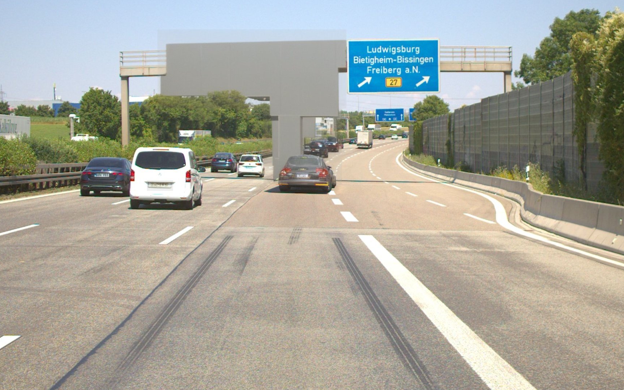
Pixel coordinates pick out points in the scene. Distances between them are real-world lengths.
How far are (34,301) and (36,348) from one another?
3.37 metres

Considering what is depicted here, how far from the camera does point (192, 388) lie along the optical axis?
8.43 m

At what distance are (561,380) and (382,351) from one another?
1709 millimetres

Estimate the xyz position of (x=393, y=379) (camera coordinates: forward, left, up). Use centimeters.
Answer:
(882, -58, -130)

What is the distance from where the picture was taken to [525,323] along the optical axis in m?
12.2

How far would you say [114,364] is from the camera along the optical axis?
9.41 metres

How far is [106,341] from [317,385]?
2.69 m

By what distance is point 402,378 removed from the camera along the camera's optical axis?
8.91m

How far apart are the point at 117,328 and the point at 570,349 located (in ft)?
13.4

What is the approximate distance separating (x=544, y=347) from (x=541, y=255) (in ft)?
36.1

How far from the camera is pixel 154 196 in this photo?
35.3 metres

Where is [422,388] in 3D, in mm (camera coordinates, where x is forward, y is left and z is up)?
(8573, -759, -1325)

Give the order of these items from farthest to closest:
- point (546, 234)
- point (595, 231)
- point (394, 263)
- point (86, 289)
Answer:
point (546, 234), point (595, 231), point (394, 263), point (86, 289)

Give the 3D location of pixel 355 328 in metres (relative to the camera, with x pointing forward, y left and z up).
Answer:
(11.61, -0.41, -1.23)

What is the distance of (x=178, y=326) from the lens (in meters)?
11.6

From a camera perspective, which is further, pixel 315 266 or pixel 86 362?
pixel 315 266

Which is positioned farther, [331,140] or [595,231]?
[331,140]

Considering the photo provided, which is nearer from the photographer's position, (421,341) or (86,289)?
(421,341)

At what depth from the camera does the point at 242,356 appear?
10.00 meters

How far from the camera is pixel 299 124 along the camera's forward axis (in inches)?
2173

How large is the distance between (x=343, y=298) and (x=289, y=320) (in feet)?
7.11

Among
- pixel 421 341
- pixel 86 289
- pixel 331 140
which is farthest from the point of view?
pixel 331 140

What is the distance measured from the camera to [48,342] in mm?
10525
